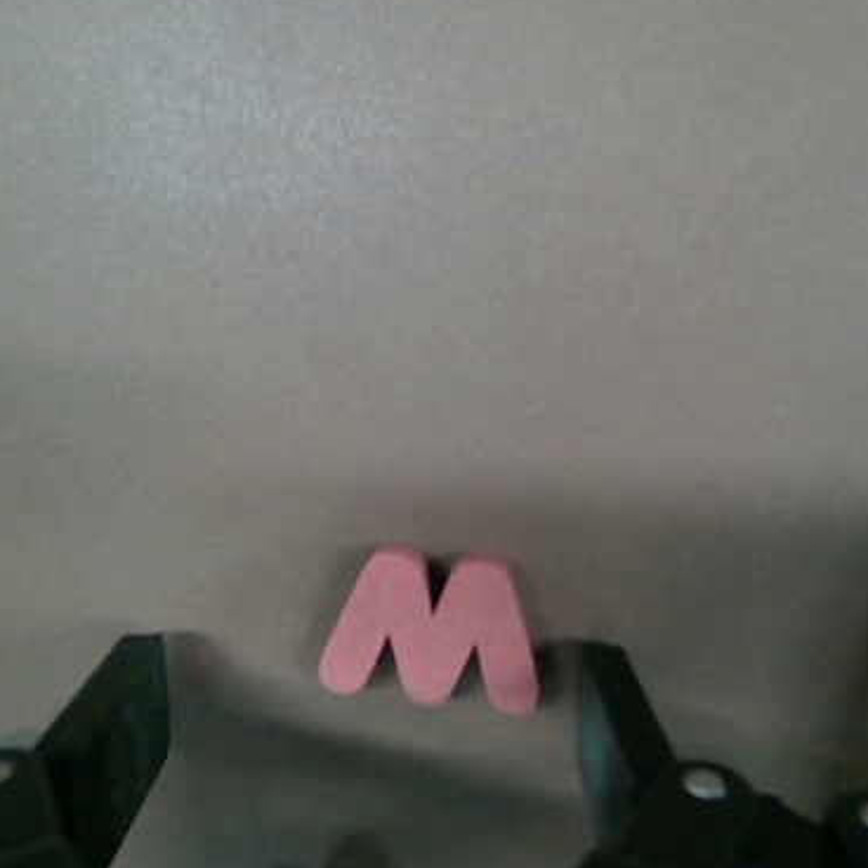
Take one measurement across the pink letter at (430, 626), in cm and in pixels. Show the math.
True span ≈ 3.1 cm
Edge pixels: (341, 617), (526, 637)
Span in pixels = √((526 − 341)² + (637 − 617)²) = 186 px
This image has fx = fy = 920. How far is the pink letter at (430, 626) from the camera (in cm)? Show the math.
Distance from the camera = focal length × true span / span in pixels = 920 × 3.1 / 186 = 15.3 cm
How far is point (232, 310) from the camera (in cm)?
15.7
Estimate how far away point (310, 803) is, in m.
0.156
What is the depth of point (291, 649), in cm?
15.6
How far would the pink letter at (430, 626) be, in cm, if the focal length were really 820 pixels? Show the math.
Distance from the camera = focal length × true span / span in pixels = 820 × 3.1 / 186 = 13.7 cm
